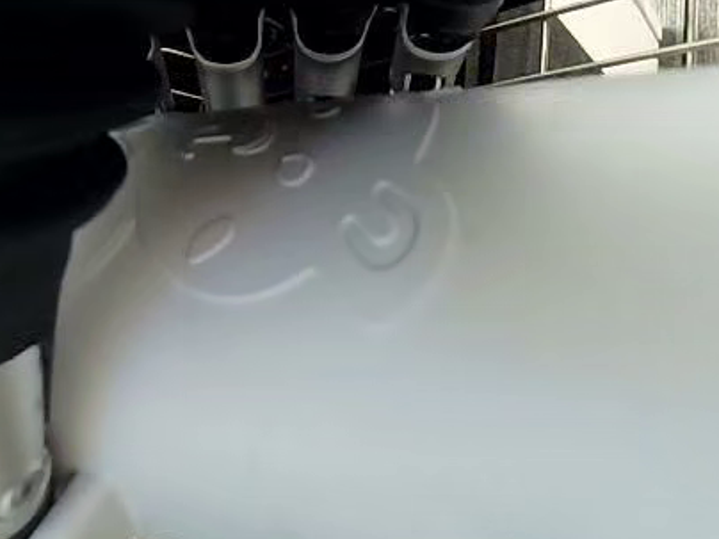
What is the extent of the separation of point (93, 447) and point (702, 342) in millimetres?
91

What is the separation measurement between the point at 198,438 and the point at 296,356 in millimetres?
21

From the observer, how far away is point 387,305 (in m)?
0.086

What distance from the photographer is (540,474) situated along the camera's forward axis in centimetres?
8.1

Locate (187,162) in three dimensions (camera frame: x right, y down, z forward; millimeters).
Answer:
(-31, -19, 97)

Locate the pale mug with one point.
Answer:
(476, 340)

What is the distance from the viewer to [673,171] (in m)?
0.085

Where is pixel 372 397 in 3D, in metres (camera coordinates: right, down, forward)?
(0.002, 0.019, 0.085)

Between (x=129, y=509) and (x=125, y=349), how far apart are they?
0.029 meters

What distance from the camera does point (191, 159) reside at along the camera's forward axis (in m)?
0.098

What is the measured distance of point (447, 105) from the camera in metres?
0.096

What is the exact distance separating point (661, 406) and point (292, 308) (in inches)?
1.95

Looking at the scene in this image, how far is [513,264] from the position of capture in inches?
3.32

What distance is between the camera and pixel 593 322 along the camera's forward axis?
8.0 centimetres

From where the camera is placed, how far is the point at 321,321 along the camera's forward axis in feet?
0.285
